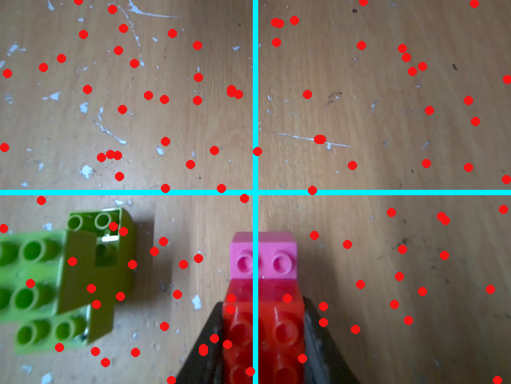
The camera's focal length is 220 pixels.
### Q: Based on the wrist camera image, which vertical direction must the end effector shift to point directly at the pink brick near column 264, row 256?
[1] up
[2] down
1

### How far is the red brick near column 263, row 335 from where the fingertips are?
17 millimeters

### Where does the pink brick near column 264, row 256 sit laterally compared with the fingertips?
4 millimeters to the right

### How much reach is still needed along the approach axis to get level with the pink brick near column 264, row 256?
11 millimeters

